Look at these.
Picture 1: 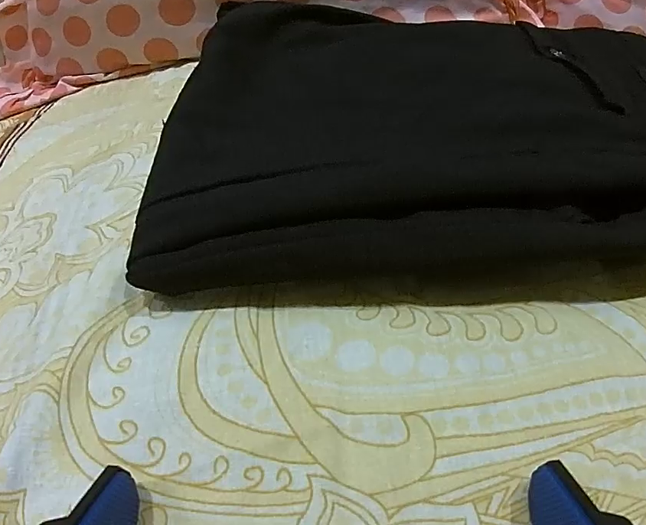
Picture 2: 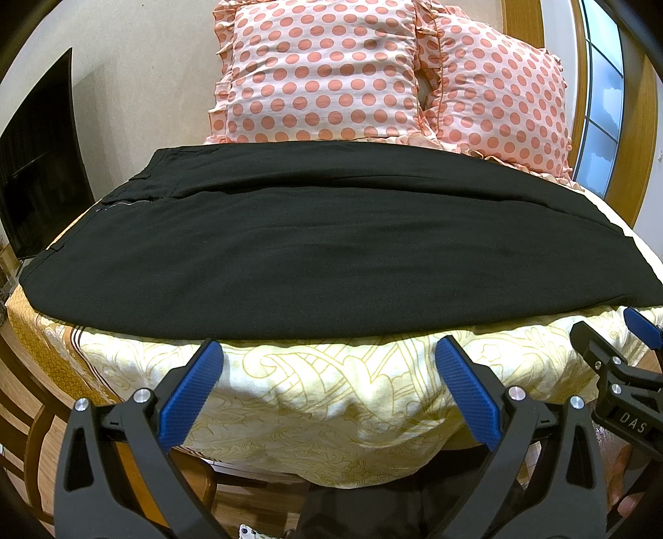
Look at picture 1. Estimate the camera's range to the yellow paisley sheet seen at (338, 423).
Approx. 11.5 cm.
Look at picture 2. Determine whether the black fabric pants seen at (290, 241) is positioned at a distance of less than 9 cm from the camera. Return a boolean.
False
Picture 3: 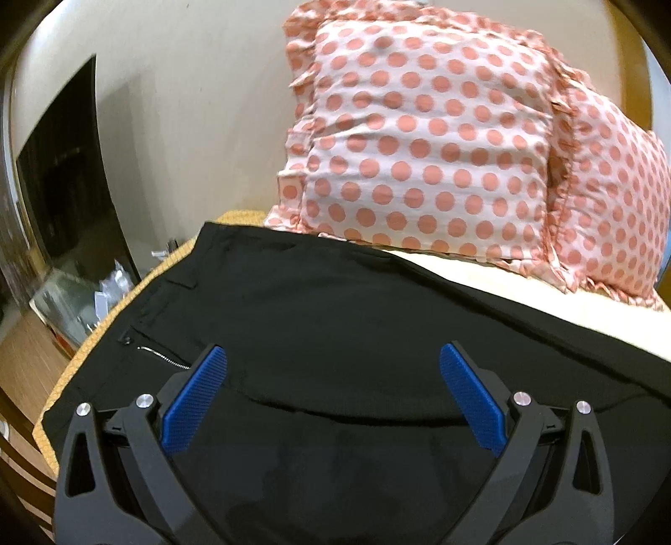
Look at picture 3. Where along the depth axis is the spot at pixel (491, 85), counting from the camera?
Approx. 24.8 cm.
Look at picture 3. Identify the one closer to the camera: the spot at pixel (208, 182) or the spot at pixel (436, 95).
The spot at pixel (436, 95).
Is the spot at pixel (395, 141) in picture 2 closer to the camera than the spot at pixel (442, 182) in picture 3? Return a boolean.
False
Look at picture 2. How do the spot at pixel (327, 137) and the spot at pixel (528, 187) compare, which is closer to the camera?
The spot at pixel (528, 187).
